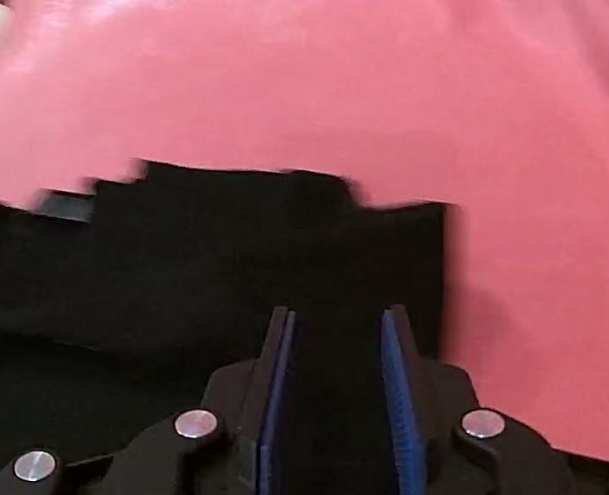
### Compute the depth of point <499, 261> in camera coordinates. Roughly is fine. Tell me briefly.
Looks like 225 millimeters.

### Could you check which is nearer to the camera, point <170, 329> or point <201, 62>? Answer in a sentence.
Point <170, 329> is in front.

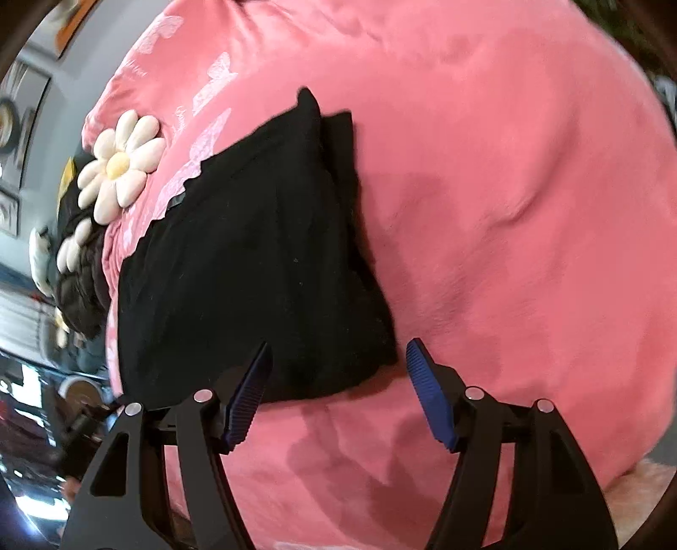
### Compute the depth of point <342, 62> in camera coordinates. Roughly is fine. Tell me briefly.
Looks like 264 millimeters.

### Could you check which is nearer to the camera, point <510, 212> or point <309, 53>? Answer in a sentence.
Point <510, 212> is in front.

